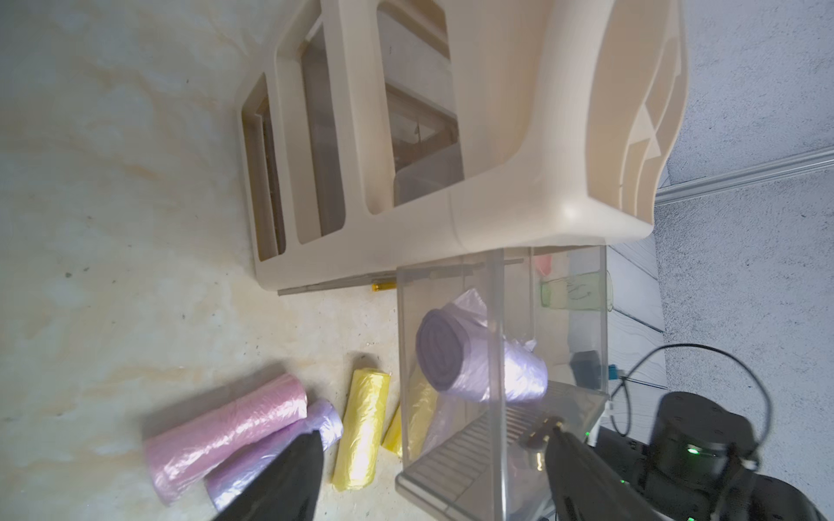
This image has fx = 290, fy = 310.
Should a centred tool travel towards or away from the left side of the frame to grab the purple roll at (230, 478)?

Towards.

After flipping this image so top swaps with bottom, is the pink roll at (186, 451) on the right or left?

Left.

